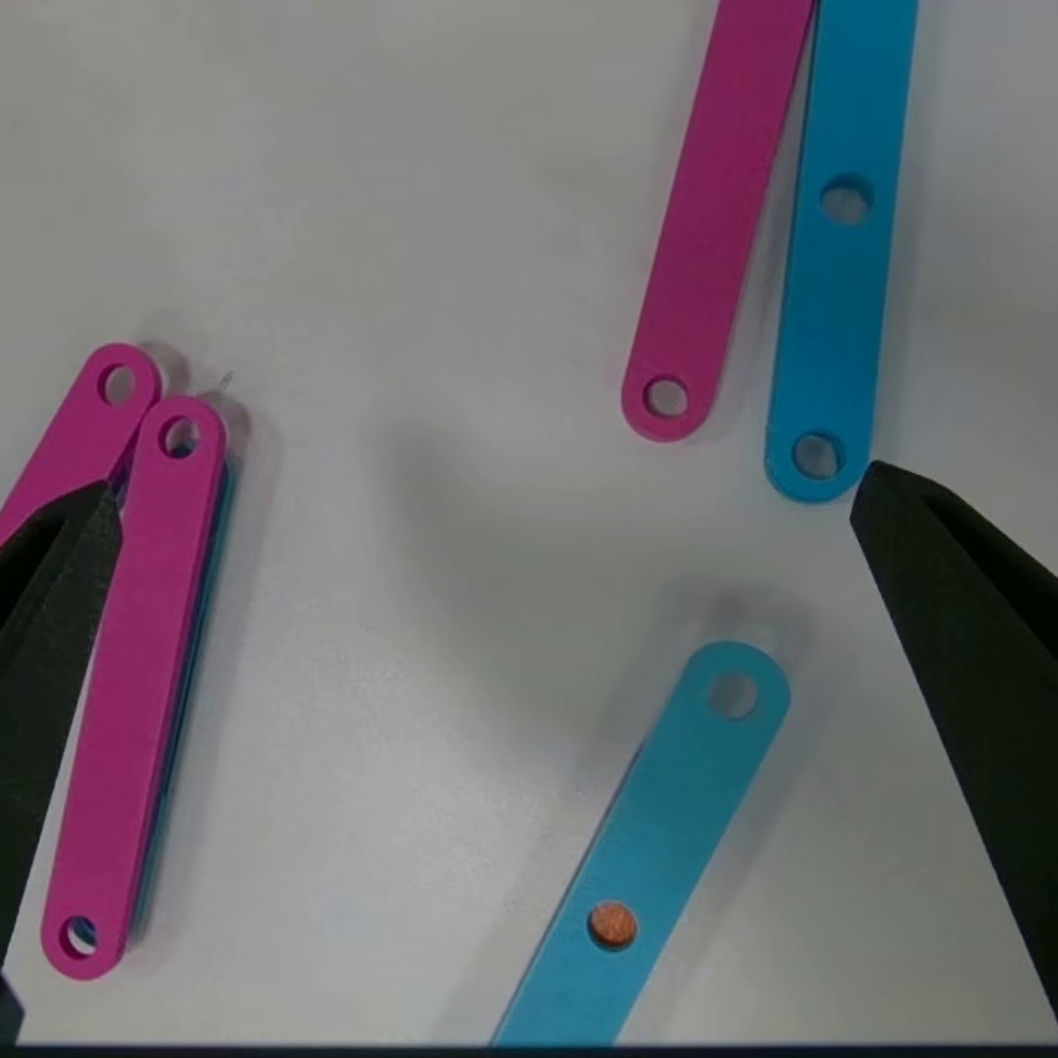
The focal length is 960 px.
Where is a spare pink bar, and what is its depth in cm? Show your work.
Position in the image: (714, 221)
Opposite edges: (668, 204), (759, 227)
Size in pixels = √((759 - 668)² + (227 - 204)²) = 94 px
Actual size ≈ 1.8 cm
Distance from the camera = focal length · actual size / size in pixels = 960 · 1.8 / 94 = 18.4 cm
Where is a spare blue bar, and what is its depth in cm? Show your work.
Position in the image: (841, 250)
Opposite edges: (788, 243), (890, 255)
Size in pixels = √((890 - 788)² + (255 - 243)²) = 103 px
Actual size ≈ 1.9 cm
Distance from the camera = focal length · actual size / size in pixels = 960 · 1.9 / 103 = 17.7 cm
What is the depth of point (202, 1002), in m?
0.21
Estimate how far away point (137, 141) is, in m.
0.23
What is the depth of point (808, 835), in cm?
18.5
